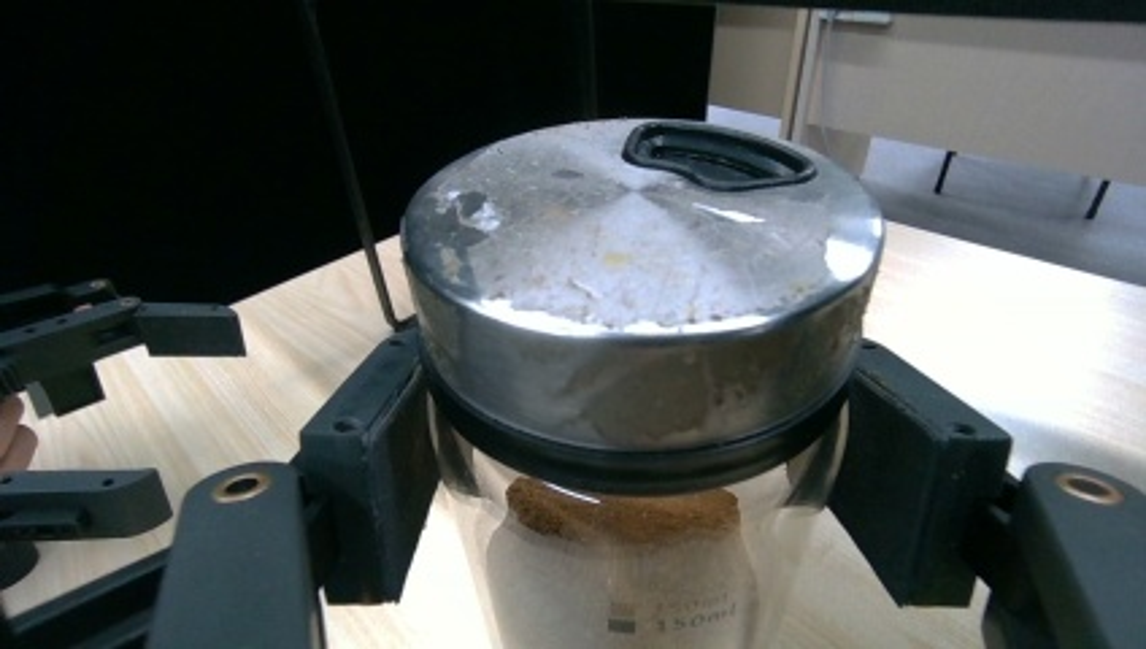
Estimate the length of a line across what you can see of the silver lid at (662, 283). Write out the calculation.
Real size ≈ 4.0 cm
Endpoints: (412, 283), (868, 283)
Size in pixels = 868 - 412 = 456 px
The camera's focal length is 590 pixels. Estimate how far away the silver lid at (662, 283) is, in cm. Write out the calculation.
Distance = focal length * real size / size in pixels = 590 * 4.0 / 456 = 5.2 cm
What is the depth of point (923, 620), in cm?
21.9
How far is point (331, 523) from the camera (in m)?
0.061
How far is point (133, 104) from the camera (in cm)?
98.0
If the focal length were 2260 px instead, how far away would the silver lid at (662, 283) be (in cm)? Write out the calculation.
Distance = focal length * real size / size in pixels = 2260 * 4.0 / 456 = 19.8 cm
